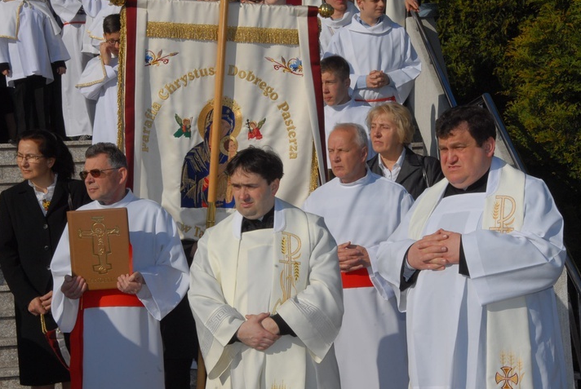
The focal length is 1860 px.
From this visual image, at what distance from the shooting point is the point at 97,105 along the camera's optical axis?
1765 centimetres

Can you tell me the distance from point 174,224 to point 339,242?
133 cm

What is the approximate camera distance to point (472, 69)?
23321mm

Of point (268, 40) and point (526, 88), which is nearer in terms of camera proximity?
point (268, 40)

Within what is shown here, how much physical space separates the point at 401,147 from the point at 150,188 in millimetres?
2071

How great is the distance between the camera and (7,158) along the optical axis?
56.6 feet

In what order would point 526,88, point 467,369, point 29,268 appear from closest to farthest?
point 467,369 → point 29,268 → point 526,88

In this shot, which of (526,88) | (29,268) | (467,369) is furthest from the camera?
(526,88)

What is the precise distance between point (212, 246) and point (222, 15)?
2.42 metres

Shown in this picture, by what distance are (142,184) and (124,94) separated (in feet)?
2.07

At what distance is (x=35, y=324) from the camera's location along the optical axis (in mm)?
12614

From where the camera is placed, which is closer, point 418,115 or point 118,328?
point 118,328

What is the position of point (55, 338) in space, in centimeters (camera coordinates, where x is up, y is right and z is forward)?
(-96, -157, 1241)

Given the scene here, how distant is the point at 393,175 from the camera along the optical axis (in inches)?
544

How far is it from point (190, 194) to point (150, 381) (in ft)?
5.33

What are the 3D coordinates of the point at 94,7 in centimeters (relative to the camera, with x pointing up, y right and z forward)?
(212, -223, 2114)

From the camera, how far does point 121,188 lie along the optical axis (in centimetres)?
1198

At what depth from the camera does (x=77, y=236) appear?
445 inches

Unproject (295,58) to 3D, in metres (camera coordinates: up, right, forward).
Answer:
(0.96, 0.04, 13.09)

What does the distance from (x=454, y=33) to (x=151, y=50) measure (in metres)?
11.1

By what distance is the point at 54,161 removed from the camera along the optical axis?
12813 millimetres

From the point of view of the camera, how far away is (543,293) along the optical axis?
417 inches

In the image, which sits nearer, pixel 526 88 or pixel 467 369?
pixel 467 369
